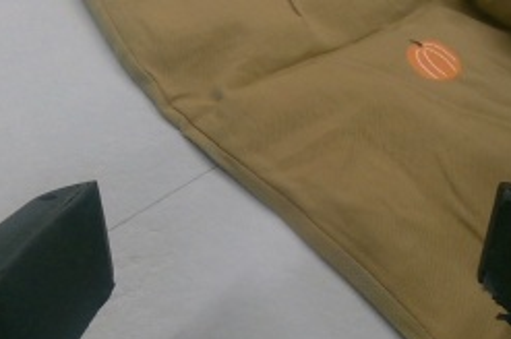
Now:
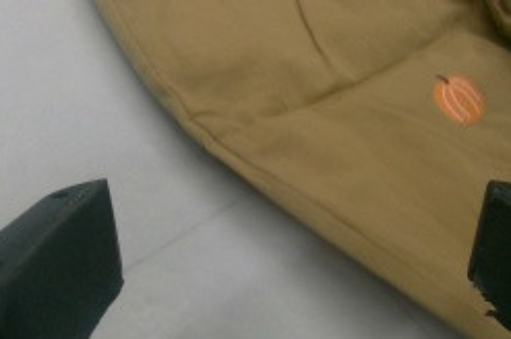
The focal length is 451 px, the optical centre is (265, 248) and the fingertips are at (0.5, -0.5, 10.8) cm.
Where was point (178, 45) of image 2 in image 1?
[154, 26]
